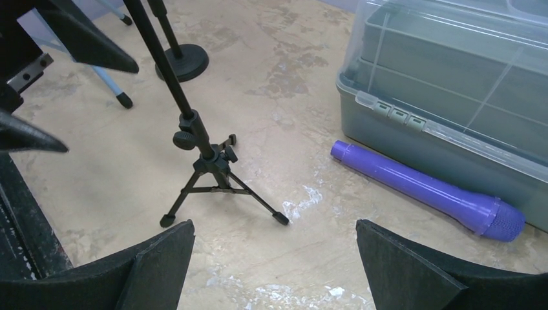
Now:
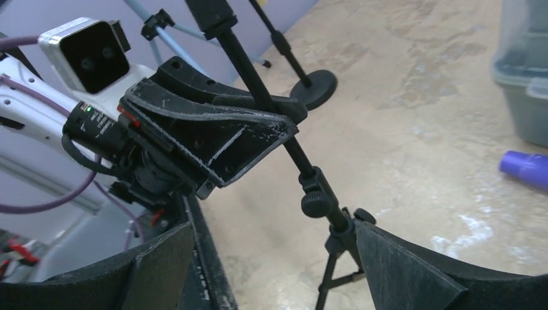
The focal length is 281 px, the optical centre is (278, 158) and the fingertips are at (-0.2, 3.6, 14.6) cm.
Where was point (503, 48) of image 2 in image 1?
[346, 63]
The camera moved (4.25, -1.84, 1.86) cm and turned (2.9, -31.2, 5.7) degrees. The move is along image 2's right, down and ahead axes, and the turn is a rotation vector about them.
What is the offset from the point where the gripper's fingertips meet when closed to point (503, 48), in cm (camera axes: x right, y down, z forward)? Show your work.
In image 1: (346, 63)
Lens distortion: small, but the parallax is too slight for a reliable depth
Depth ~ 24.4 cm
Right of the camera ~ 19.8 cm
Down from the camera ~ -9.7 cm
From the fingertips = (right, down, depth) - fingertips = (19.8, -9.7, 24.4) - (-0.2, 3.6, 14.6) = (20.0, -13.3, 9.8) cm
Between the fingers? no
